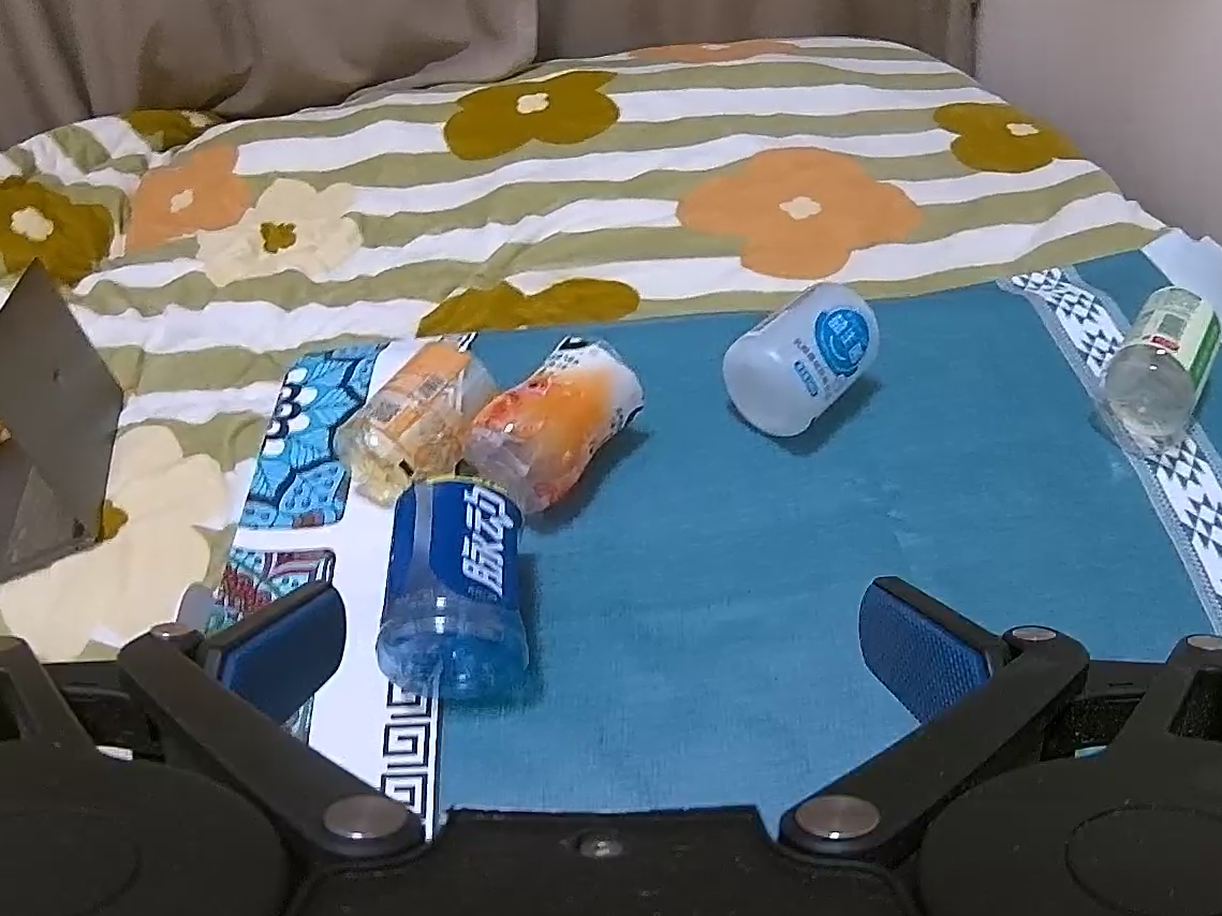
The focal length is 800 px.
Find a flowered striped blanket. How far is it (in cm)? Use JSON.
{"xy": [716, 175], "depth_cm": 99.5}
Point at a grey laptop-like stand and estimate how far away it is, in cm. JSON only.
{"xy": [37, 369], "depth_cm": 64.7}
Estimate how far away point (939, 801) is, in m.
0.062
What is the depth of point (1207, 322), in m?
0.389
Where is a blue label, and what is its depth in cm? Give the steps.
Pixel: (841, 330)
Opposite edges: (839, 308), (845, 376)
Span in pixels = √((845 - 839)² + (376 - 308)²) = 68 px
Real span ≈ 3.6 cm
Distance from the camera = focal length × real span / span in pixels = 800 × 3.6 / 68 = 42.4 cm
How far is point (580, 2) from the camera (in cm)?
138.2
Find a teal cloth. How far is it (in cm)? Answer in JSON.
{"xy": [698, 581], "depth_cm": 37.8}
